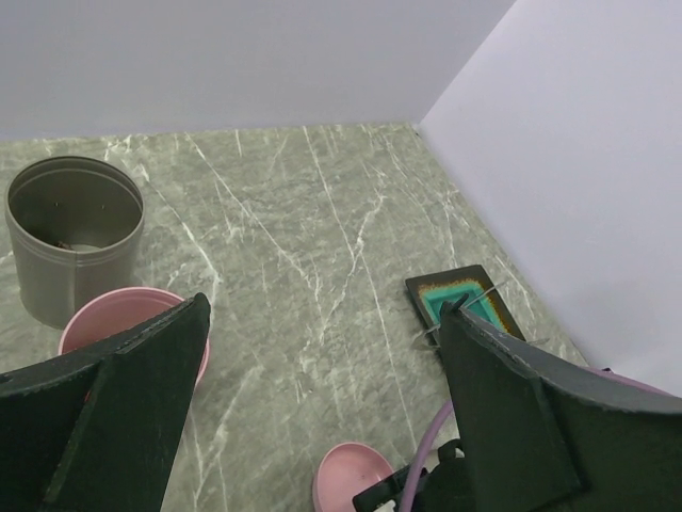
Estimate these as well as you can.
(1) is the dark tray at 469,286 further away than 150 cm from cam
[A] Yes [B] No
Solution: B
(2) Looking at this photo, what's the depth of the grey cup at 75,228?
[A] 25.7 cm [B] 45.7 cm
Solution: B
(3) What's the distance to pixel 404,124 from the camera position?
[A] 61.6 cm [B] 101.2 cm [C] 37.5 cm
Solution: B
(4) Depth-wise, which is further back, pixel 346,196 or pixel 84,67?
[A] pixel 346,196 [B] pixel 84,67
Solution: A
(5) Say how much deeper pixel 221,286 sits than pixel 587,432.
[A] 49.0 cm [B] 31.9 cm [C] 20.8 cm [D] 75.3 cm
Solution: A
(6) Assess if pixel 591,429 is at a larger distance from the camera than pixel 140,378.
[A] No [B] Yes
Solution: A
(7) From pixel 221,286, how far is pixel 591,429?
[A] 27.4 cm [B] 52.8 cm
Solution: B
